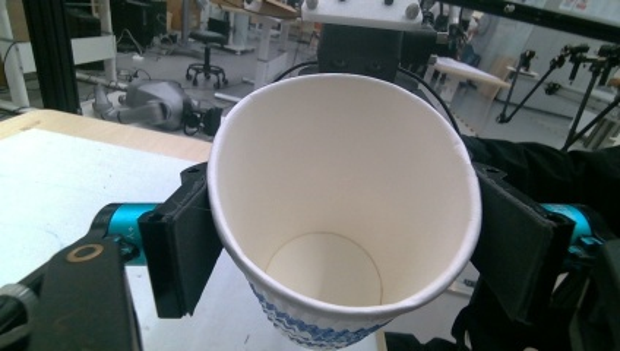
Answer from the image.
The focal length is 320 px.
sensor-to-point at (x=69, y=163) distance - 42 cm
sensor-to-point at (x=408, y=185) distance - 11 cm
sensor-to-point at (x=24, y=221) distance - 32 cm
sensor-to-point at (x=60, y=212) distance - 34 cm
